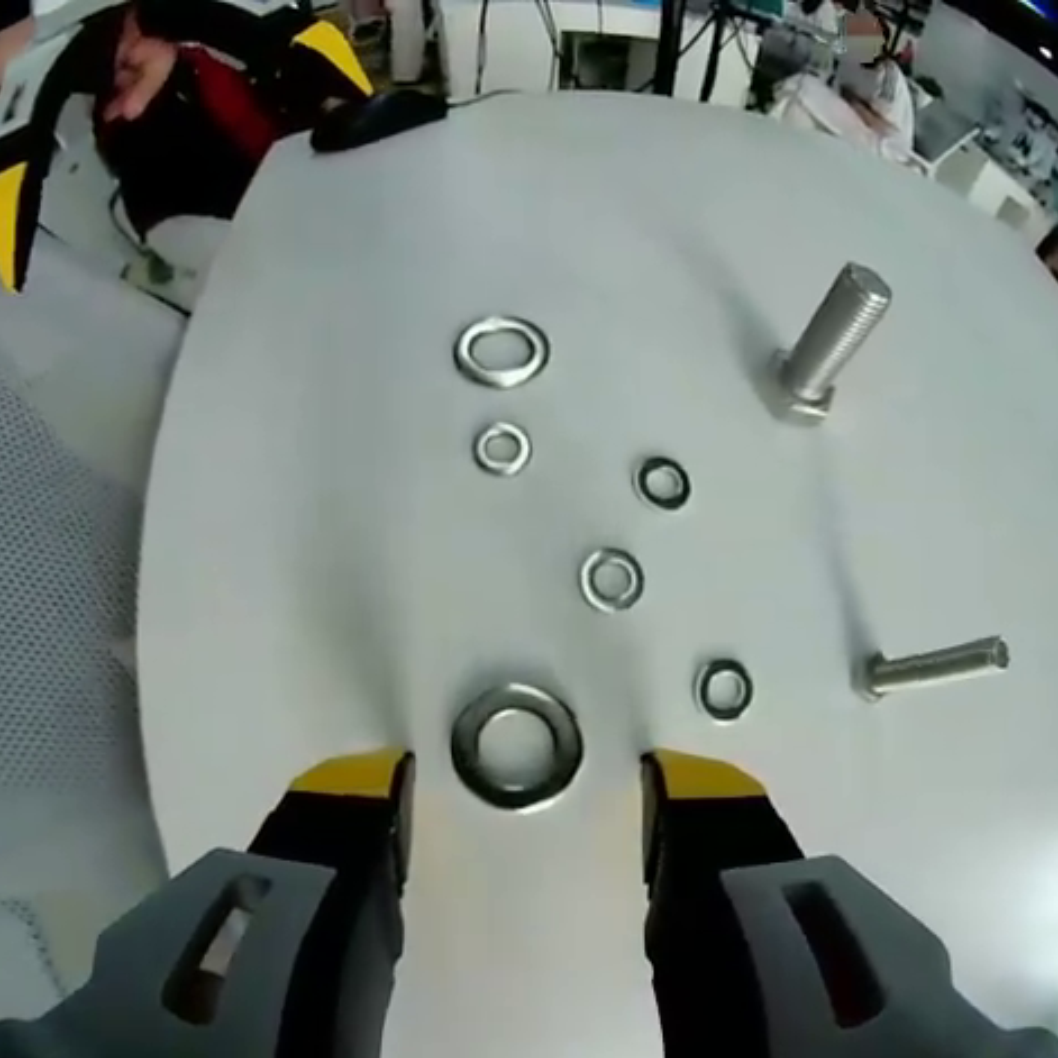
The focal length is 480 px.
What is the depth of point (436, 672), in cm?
12.9
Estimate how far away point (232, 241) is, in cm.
20.8
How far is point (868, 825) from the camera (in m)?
0.105
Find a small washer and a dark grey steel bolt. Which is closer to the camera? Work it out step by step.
Small washer: at (605, 560), depth ≈ 13.8 cm
Dark grey steel bolt: at (854, 304), depth ≈ 10.0 cm
Compare the depths: 10.0 < 13.8
Closer to the camera: dark grey steel bolt
